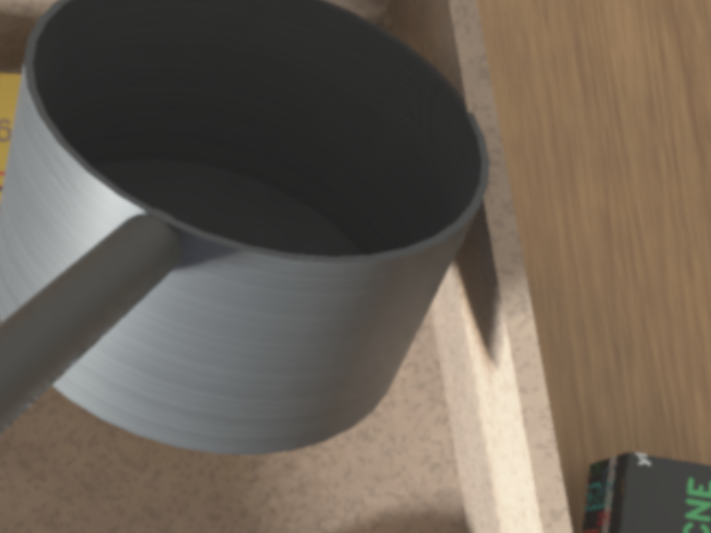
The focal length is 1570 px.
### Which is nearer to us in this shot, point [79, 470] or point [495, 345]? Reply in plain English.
Going with point [495, 345].

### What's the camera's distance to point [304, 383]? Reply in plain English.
Somewhere near 0.541 m.

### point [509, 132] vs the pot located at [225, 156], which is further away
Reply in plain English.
It's point [509, 132].

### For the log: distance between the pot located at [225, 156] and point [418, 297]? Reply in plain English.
About 0.157 m, straight-line.

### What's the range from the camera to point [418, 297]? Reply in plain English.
Depth: 0.548 m.

